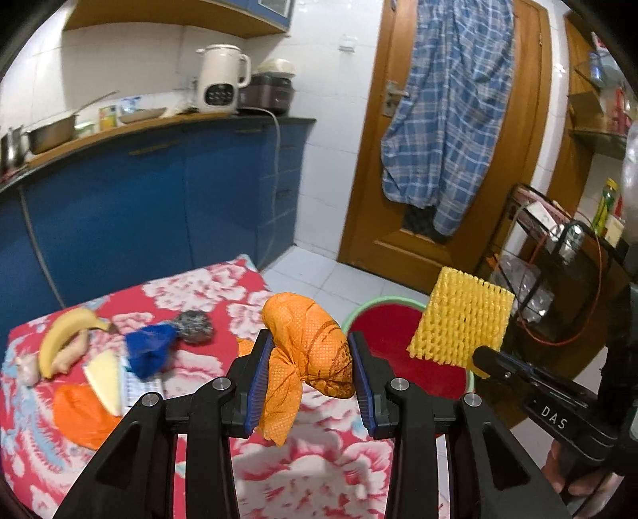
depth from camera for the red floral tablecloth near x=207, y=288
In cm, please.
37.6
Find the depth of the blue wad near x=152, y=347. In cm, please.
21.3
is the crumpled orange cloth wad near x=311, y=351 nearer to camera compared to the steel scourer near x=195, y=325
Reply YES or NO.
YES.
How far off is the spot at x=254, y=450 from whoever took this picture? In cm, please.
19.5
